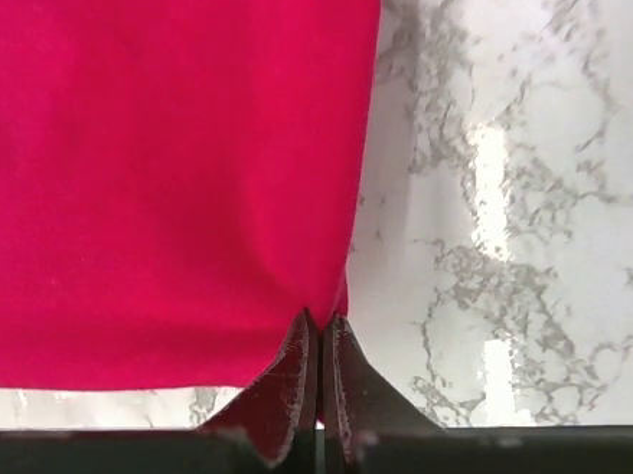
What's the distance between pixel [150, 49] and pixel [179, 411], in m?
About 0.115m.

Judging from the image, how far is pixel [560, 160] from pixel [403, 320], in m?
About 0.064m.

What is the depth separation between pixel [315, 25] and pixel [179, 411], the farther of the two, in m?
About 0.044m.

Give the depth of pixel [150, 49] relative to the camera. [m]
About 0.154m.

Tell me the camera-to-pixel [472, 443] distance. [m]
About 0.033m.

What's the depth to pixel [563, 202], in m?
About 0.156m.

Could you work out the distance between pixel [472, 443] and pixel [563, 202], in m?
About 0.139m.

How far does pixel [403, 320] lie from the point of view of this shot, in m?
About 0.171m.

